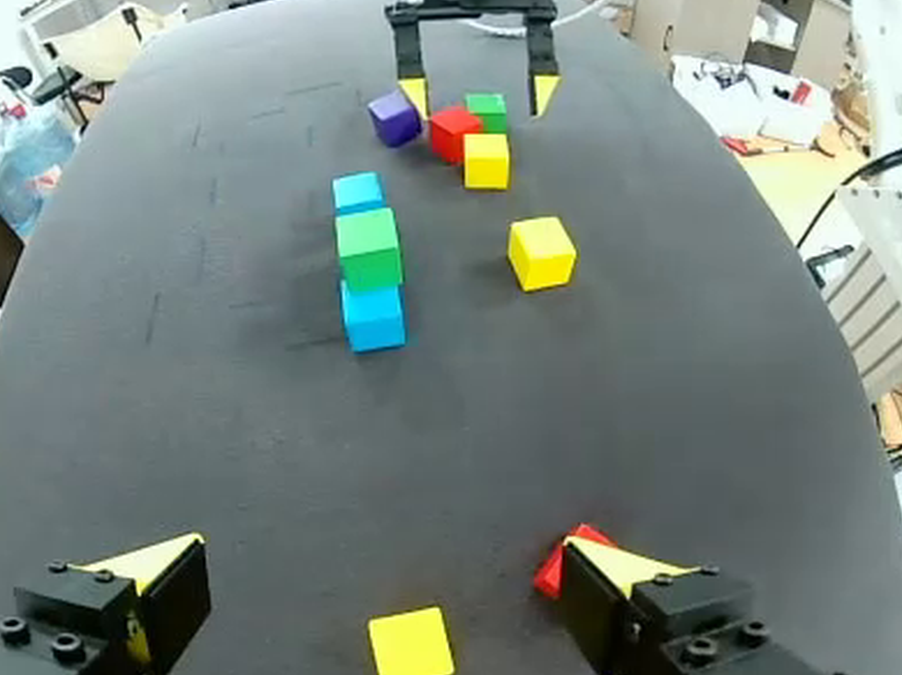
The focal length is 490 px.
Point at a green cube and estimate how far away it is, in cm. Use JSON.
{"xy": [366, 234], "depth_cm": 24.1}
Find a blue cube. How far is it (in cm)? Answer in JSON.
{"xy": [375, 310], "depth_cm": 25.3}
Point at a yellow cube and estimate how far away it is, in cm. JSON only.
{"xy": [540, 250], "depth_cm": 26.1}
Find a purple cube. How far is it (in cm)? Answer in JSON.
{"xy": [396, 119], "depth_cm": 34.4}
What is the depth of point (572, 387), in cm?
25.2
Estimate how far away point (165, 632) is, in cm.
8.5
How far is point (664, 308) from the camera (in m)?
0.268
